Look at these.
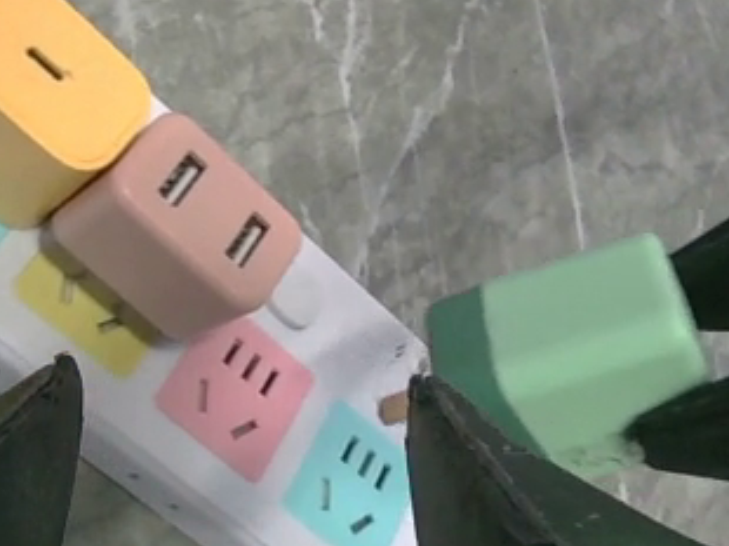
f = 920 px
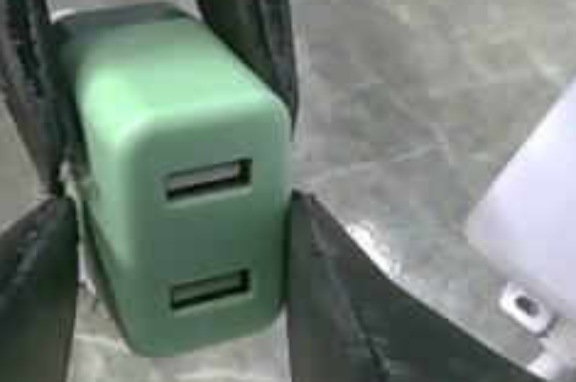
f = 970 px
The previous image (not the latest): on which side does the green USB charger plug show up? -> right
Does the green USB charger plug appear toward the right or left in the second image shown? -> left
